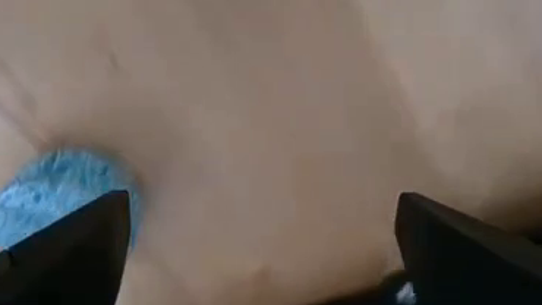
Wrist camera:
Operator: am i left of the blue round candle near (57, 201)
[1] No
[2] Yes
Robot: [1] No
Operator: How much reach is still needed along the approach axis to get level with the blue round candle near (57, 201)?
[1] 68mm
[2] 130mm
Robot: [1] 68mm
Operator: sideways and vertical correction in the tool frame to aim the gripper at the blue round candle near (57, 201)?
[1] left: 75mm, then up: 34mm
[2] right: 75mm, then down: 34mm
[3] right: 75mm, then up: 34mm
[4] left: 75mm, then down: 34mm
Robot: [4] left: 75mm, then down: 34mm
